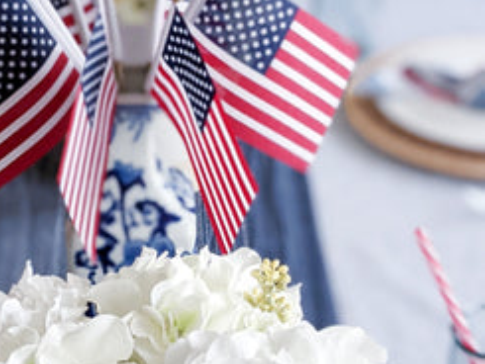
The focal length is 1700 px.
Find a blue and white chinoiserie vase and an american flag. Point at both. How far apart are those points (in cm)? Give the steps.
Blue and white chinoiserie vase: pixel (141, 190), depth ≈ 127.1 cm
American flag: pixel (202, 131), depth ≈ 117.2 cm
Difference across the image ≈ 6.0 cm
Depth difference = 127.1 - 117.2 = 9.9 cm
Total distance = sqrt(difference across the image^2 + depth difference^2) = sqrt(6.0^2 + 9.9^2) = 11.6 cm
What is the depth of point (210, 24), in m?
1.24
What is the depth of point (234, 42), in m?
1.25
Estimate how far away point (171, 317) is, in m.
0.99
